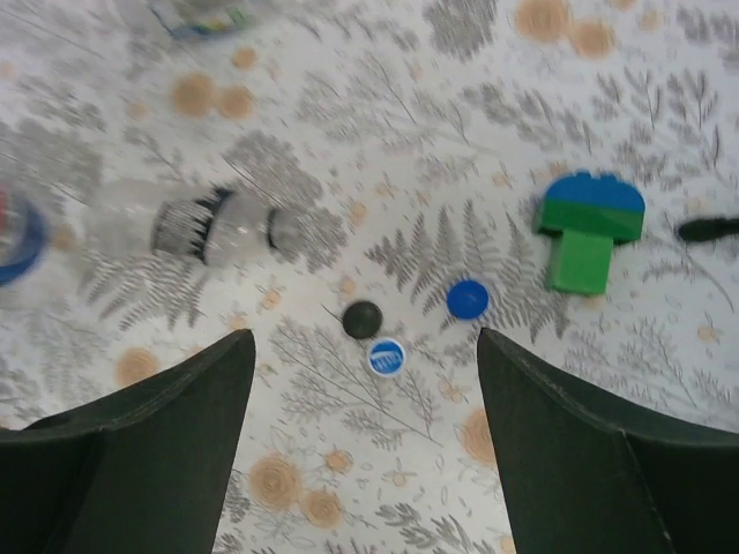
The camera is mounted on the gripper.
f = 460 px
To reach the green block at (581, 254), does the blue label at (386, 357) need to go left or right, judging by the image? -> Right
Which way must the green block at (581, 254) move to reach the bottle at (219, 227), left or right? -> Left
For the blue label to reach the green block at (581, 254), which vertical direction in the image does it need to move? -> Up
